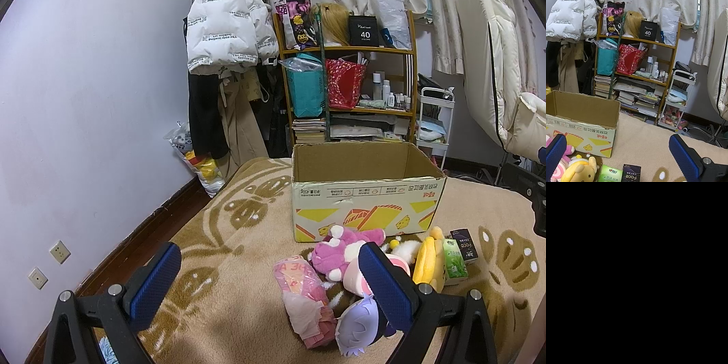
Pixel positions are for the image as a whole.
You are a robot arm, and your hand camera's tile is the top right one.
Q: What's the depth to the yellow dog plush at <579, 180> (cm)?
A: 16.4 cm.
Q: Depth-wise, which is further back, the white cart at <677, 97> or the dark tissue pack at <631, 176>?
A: The white cart.
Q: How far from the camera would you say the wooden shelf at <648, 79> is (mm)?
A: 1040 mm.
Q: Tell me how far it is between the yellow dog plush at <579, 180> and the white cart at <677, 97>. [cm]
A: 96.6 cm.
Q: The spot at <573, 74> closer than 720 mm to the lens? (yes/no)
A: No.
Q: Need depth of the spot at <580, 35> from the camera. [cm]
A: 78.0 cm.
